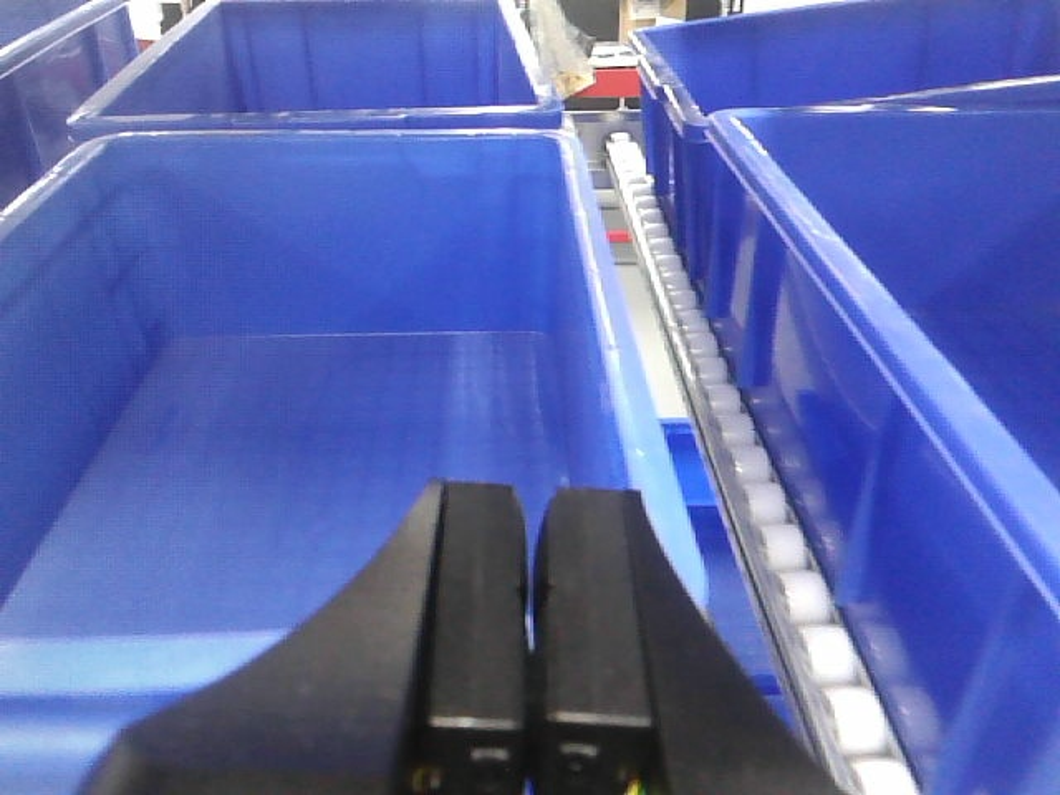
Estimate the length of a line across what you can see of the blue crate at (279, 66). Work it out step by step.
True size ~ 34.5 cm
Edge pixels: (128, 70), (535, 60)
Size in pixels = sqrt((535 - 128)**2 + (70 - 60)**2) = 407 px
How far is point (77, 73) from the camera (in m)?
0.891
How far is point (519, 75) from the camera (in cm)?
74.1
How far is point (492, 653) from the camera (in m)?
0.087
